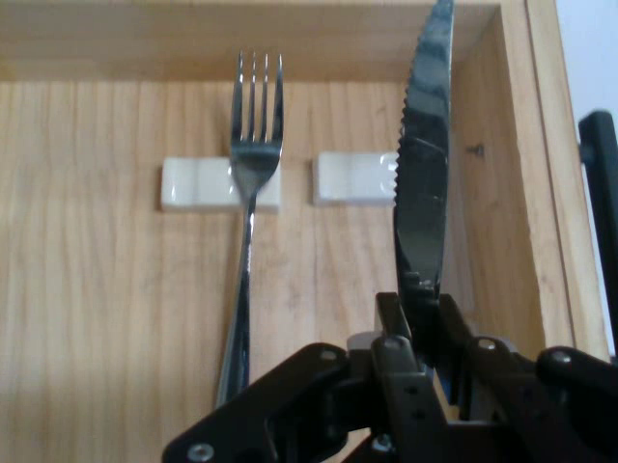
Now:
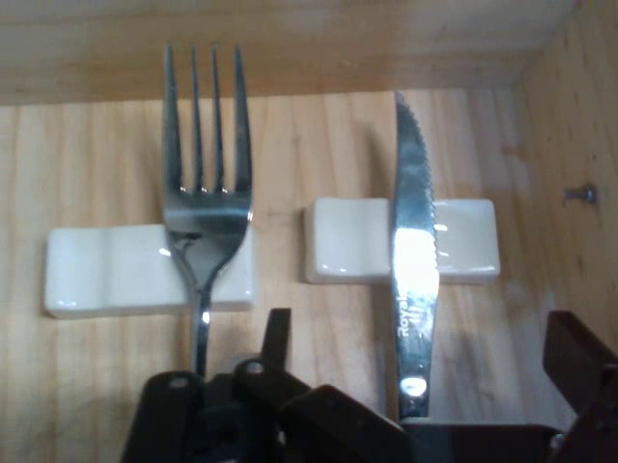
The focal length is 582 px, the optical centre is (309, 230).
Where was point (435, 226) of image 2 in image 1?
[388, 168]
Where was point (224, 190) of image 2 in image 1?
[265, 138]
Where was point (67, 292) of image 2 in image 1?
[174, 194]
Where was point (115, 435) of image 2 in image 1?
[197, 279]
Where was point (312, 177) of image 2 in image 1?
[319, 136]
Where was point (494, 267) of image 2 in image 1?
hidden
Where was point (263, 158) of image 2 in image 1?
[289, 123]
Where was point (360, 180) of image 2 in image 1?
[349, 140]
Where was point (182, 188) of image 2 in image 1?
[240, 136]
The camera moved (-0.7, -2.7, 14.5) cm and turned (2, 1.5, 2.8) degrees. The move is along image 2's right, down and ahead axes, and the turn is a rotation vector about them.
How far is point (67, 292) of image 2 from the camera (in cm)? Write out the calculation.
Match in image 1: (174, 194)
Lens distortion: small
Corrected for the turn = (174, 194) rotated by (-2, -1.5, -2.8) degrees = (157, 221)
Parallax in x = 157 - 67 = 90 px
Pixels from centre = 157 - 309 = -152 px
Depth = (focal length × move right - pixels from centre × move ahead) / parallax = (582 × (-0.7) - (-152) × 14.5) / 90 = (-407.4 - (-2204)) / 90 = 1796.6 / 90 = 20.0 cm
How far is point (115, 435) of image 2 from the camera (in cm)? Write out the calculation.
Match in image 1: (197, 279)
Lens distortion: small
Corrected for the turn = (197, 279) rotated by (-2, -1.5, -2.8) degrees = (184, 306)
Parallax in y = 306 - 435 = -129 px
Pixels from centre = 306 - 230 = 76 px
Depth = (focal length × move down - pixels from centre × move ahead) / parallax = (582 × (-2.7) - 76 × 14.5) / (-129) = (-1571.4 - 1102) / (-129) = -2673.4 / (-129) = 20.7 cm
